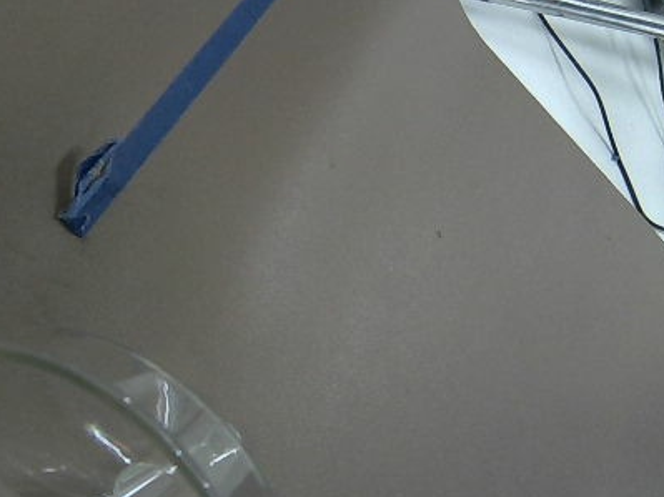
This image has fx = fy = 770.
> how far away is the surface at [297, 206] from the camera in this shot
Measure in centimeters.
29.1 cm
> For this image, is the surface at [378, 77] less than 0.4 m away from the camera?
yes
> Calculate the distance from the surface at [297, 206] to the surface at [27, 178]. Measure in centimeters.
10.1 cm
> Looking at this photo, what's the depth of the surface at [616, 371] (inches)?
15.2 in
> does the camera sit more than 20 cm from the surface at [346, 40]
yes
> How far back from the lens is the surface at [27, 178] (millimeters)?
229 mm
